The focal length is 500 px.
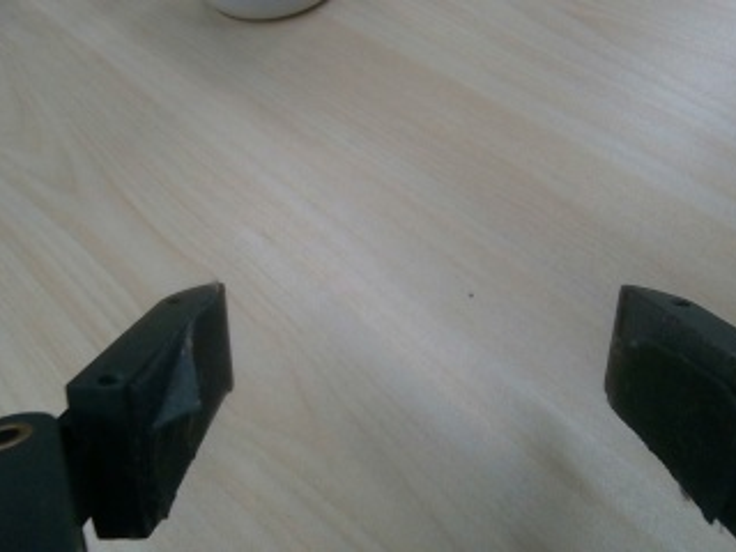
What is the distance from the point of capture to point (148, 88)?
0.21 meters

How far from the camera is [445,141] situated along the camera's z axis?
18.1 cm

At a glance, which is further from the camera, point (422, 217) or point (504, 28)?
point (504, 28)

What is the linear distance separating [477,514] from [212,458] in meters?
0.07

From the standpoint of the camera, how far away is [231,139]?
19.1 centimetres

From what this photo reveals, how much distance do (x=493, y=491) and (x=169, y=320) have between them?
0.09 m

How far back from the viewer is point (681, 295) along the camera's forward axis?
14.4cm

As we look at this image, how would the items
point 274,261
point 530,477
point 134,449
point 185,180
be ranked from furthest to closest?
point 185,180 → point 274,261 → point 530,477 → point 134,449

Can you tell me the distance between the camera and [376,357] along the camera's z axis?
14.3cm

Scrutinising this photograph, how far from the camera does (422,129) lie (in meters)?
0.18

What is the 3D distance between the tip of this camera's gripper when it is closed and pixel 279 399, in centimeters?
5.2

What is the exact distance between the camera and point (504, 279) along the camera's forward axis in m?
0.15

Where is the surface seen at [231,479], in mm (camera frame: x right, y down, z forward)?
(-36, 53, 130)

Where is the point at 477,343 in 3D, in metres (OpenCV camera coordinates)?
(0.031, 0.019, 0.143)

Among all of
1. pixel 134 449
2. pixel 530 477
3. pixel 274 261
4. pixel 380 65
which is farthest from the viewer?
pixel 380 65

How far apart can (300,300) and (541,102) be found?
0.12m

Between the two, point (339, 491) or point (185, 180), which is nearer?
point (339, 491)

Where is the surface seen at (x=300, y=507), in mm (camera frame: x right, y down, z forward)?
(-17, 58, 125)

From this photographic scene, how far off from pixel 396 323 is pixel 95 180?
12.7 centimetres

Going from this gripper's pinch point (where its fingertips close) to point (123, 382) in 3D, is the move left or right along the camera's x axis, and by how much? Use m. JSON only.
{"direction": "left", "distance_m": 0.041}

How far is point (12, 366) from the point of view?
15.1 cm

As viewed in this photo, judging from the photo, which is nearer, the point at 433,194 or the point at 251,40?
the point at 433,194

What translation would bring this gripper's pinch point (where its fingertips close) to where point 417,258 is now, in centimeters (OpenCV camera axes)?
(0.6, -1.2, 4.6)

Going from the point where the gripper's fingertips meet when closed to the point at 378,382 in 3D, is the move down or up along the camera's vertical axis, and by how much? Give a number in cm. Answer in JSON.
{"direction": "down", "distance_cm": 2.3}

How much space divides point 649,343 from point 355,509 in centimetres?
8.0

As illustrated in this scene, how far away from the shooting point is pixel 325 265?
0.524ft

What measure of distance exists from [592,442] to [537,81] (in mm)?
135
